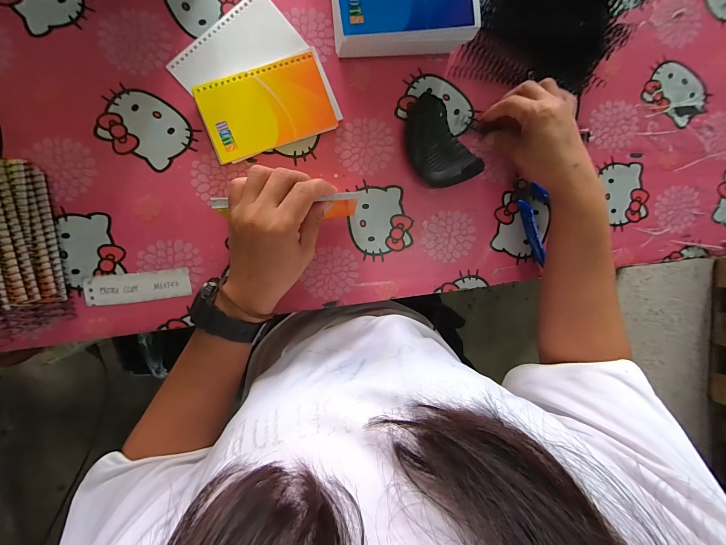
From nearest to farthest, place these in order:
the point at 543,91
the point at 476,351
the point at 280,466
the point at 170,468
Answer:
1. the point at 280,466
2. the point at 170,468
3. the point at 543,91
4. the point at 476,351

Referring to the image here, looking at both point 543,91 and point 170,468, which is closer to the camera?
point 170,468

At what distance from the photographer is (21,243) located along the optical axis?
0.935ft

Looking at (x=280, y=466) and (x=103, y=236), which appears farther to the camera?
(x=103, y=236)

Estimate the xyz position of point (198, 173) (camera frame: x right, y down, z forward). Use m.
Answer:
(-0.179, -0.107, 0.340)

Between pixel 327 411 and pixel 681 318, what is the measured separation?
190.3cm

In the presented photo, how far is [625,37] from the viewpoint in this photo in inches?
13.90

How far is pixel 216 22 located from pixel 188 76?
65 mm

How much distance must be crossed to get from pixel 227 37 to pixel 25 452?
1.679 meters

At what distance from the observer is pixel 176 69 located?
329 mm

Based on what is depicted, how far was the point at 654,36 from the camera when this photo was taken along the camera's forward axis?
1.291ft

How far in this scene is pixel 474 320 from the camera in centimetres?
130.0

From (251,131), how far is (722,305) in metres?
2.042

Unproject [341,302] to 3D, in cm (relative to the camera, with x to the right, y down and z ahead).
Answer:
(-2.6, 3.6, 37.3)

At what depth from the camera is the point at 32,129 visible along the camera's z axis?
0.317 m

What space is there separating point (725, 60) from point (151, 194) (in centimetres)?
73.2

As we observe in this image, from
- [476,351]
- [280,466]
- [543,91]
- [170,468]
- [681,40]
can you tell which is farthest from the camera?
[476,351]

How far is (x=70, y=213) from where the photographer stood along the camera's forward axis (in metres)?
0.328

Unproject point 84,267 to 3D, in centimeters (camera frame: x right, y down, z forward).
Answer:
(-29.9, -0.5, 33.5)

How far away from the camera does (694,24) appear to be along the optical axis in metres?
0.398

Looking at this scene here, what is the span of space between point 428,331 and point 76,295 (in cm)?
39.6

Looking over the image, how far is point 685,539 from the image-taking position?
0.499ft

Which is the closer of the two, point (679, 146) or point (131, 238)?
point (131, 238)
